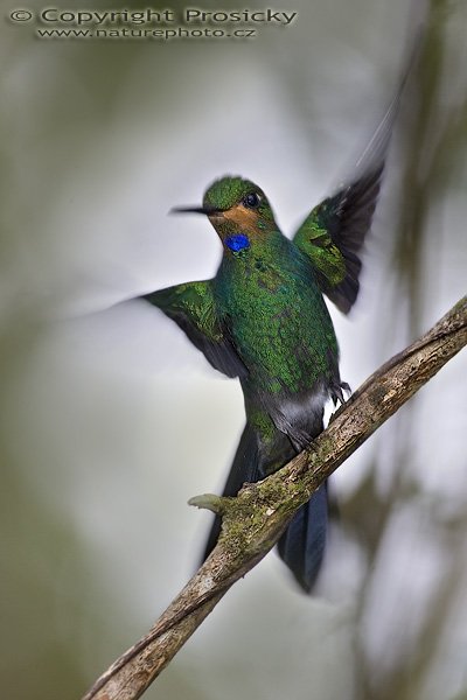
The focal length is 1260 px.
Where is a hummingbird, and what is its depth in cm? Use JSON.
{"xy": [279, 327], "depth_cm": 32.0}
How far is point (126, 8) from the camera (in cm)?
45.0
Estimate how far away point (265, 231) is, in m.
0.317
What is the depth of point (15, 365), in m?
0.479
